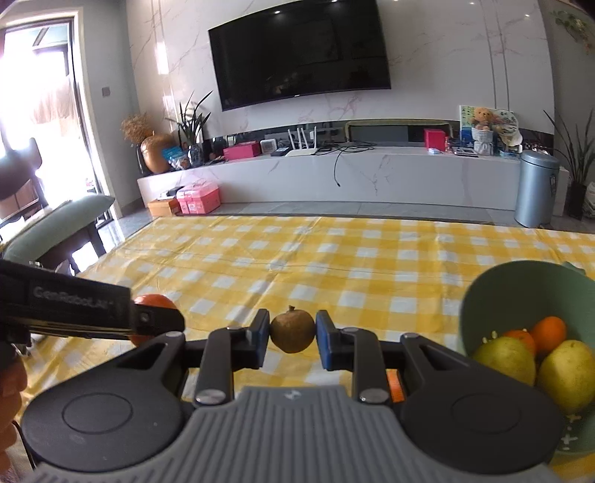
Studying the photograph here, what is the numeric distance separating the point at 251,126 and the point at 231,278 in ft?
5.953

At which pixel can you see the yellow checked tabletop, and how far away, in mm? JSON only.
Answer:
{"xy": [334, 260], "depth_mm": 401}

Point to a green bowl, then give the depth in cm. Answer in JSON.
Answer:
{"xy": [520, 283], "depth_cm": 19.7}

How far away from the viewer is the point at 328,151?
5.379 ft

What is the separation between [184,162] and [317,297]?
2084 mm

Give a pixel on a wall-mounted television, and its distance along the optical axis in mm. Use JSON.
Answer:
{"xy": [297, 55], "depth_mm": 1462}

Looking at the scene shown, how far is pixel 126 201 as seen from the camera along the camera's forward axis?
2.370 meters

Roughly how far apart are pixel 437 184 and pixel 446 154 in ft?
0.616

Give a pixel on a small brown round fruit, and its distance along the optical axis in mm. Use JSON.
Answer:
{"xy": [293, 328], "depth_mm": 126}

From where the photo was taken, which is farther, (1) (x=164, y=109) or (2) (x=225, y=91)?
(1) (x=164, y=109)

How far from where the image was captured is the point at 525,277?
0.195m

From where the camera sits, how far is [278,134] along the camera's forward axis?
1.882 metres

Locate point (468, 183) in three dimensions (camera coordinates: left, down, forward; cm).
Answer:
(-99.6, -38.1, 133.8)

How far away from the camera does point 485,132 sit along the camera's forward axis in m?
1.246

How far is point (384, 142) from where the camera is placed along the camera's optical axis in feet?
5.532

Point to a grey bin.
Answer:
[535,190]

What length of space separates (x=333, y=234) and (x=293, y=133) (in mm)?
1568

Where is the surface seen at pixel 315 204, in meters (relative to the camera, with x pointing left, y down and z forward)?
(-0.134, -0.279, 1.717)

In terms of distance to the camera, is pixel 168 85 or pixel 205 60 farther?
pixel 168 85

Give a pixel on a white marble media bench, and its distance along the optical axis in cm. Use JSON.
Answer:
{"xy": [371, 174], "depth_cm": 154.2}

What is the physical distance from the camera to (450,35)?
43.34 inches

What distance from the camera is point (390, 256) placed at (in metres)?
0.384

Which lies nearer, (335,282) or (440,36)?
(335,282)
